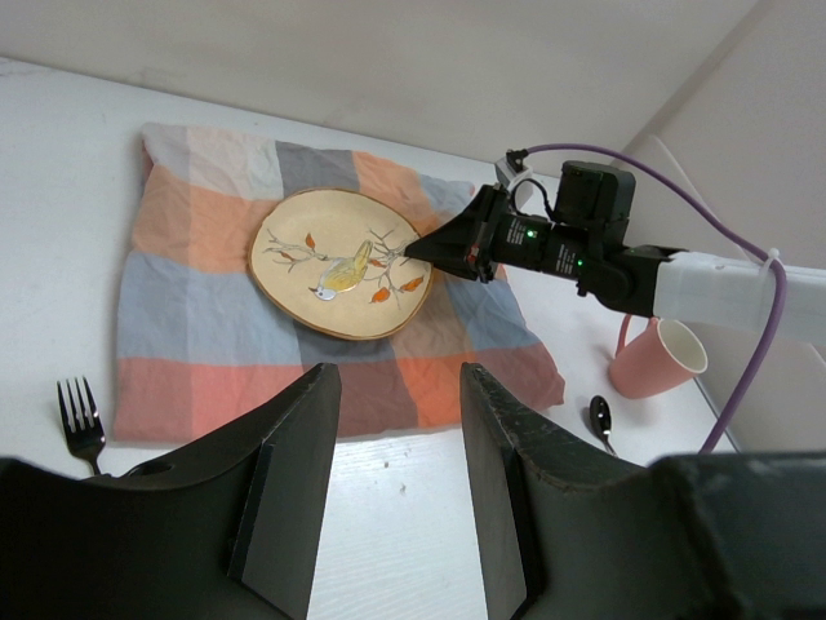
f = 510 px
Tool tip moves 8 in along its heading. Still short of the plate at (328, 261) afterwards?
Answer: Yes
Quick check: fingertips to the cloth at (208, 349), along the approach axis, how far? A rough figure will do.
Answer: 7 in
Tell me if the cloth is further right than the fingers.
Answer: No
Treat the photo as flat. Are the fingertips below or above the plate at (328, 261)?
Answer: Below
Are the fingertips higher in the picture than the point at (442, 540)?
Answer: Yes
